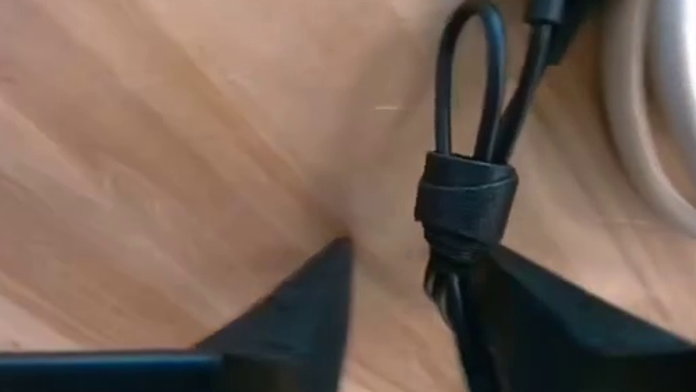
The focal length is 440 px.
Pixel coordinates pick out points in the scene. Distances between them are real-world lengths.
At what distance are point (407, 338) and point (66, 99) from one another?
0.108 m

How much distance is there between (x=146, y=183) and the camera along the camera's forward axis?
0.105m

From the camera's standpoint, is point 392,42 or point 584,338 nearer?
point 584,338

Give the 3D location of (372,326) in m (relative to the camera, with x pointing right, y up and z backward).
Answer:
(0.007, -0.039, -0.131)

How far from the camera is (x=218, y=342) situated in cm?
6.1

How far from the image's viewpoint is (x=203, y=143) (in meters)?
0.100

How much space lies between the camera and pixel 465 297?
9.0 cm

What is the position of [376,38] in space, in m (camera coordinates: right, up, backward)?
(0.006, 0.033, -0.089)

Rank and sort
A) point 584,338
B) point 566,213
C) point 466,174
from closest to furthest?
point 584,338, point 466,174, point 566,213

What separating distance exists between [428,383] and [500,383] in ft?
0.201

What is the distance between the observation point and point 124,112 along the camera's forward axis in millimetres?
97

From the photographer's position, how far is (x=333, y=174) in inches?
4.13

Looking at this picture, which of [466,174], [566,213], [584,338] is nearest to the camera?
[584,338]

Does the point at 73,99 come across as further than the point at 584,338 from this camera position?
Yes

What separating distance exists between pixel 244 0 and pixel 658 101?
0.302 feet

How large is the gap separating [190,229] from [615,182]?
108mm

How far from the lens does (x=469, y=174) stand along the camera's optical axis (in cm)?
8.0

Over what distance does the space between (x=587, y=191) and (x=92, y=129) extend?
11.9 cm

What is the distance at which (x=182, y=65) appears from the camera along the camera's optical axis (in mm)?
92

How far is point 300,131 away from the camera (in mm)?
99

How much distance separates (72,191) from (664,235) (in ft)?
0.503

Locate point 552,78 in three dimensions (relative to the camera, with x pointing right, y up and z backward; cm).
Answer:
(4.6, 2.6, -9.3)
